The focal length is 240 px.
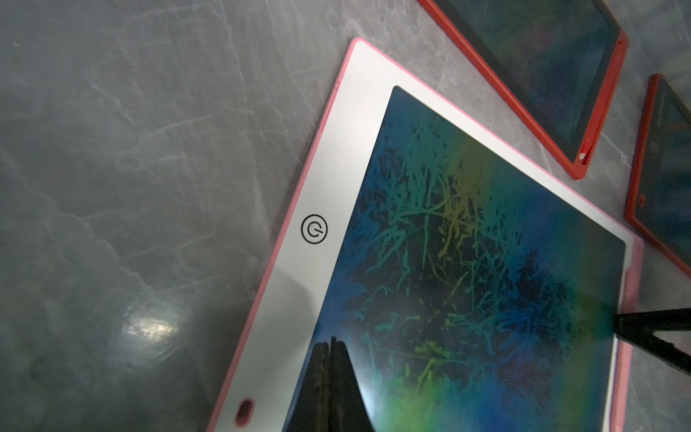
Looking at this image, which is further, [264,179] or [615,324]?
[615,324]

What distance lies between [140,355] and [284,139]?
9.8 centimetres

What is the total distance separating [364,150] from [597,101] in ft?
0.694

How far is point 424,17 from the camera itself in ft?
0.471

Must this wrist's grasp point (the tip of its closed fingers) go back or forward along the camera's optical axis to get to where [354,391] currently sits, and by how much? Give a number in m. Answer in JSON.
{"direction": "back", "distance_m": 0.028}

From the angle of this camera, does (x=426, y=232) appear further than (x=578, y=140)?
No

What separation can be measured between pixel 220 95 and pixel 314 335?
107 millimetres

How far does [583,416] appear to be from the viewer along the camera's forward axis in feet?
0.542

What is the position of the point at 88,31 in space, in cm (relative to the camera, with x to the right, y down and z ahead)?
(-9.5, -6.5, 9.1)

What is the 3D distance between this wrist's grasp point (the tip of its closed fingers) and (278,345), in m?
0.028

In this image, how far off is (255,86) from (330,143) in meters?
0.041

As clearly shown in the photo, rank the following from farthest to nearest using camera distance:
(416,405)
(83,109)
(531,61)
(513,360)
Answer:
(531,61) > (513,360) > (416,405) > (83,109)

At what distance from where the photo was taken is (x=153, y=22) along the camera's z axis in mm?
98

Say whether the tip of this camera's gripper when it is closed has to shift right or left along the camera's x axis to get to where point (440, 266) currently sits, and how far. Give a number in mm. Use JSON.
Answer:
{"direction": "right", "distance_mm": 56}

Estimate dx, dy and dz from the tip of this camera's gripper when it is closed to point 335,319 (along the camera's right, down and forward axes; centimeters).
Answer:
(-0.1, -0.5, 1.7)

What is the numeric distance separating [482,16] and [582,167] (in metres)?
0.128

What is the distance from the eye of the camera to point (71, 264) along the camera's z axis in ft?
0.280

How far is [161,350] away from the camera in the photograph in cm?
9.2

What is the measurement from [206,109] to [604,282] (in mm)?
286

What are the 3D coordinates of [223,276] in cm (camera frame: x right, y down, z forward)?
(-4.8, 2.3, 10.0)

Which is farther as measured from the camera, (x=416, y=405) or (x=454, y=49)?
(x=454, y=49)

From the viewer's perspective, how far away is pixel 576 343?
0.168 m

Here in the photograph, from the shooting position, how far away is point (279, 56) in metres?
0.114

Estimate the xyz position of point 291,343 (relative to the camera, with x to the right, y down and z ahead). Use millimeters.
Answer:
(-21, 53, 106)

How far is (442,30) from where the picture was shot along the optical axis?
149mm

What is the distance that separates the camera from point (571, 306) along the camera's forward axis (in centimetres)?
16.8

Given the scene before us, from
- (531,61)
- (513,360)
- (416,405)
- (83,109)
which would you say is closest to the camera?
(83,109)
